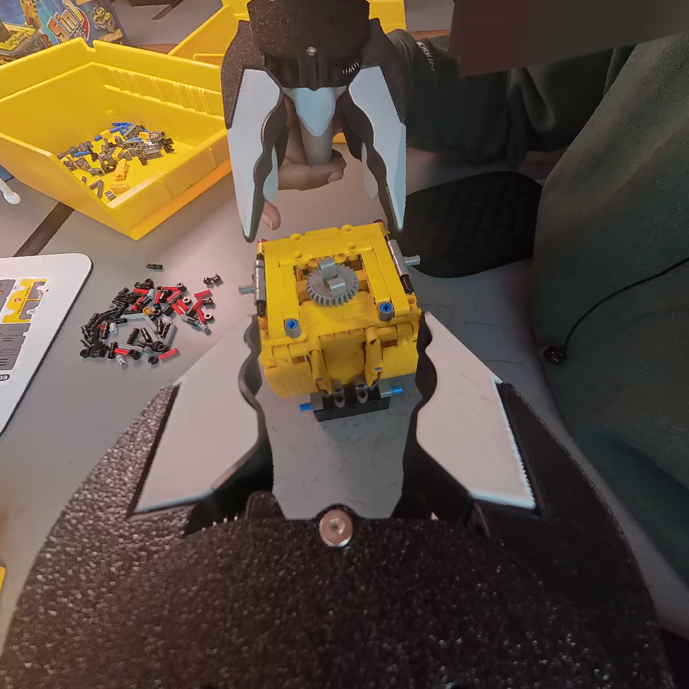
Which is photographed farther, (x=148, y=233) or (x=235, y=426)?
(x=148, y=233)

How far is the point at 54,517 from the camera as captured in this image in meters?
0.200

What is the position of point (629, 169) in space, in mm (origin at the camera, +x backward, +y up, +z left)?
(-183, 111, -180)

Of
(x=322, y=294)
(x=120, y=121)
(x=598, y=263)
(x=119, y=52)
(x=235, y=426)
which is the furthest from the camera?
(x=120, y=121)

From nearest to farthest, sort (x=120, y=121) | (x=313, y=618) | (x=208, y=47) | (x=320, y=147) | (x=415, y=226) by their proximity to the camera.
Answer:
(x=313, y=618) → (x=320, y=147) → (x=415, y=226) → (x=208, y=47) → (x=120, y=121)

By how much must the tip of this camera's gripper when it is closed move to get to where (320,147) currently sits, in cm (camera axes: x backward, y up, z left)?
(-7.4, 14.0, 1.8)

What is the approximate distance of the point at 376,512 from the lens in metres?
0.193

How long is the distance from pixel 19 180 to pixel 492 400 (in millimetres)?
648

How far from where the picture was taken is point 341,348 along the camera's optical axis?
0.154 meters

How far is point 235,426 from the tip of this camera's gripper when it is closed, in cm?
8.9

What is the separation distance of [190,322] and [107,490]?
0.239 metres

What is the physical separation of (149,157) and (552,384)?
574mm

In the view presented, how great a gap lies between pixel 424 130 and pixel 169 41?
555 mm

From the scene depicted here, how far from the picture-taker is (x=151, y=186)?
1.025ft

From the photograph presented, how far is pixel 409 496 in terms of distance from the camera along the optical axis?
19.0 centimetres

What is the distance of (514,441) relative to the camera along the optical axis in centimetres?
7.3

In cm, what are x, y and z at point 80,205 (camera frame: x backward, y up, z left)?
(-33.6, 16.2, 30.7)

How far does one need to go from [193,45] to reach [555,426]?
622 mm

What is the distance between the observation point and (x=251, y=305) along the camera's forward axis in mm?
287

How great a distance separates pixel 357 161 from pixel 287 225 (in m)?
0.155

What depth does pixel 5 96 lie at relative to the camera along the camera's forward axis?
378mm

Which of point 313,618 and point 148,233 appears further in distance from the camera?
point 148,233

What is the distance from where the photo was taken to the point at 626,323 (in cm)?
17.5

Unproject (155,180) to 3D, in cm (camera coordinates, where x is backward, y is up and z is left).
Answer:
(-31.3, 17.8, 20.5)

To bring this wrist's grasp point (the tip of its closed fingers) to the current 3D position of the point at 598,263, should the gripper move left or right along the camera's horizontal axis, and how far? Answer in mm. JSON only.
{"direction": "right", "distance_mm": 169}

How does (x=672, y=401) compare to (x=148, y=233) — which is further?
(x=148, y=233)

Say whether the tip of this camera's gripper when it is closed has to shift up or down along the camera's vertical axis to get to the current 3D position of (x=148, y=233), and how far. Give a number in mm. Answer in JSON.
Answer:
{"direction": "up", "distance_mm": 119}
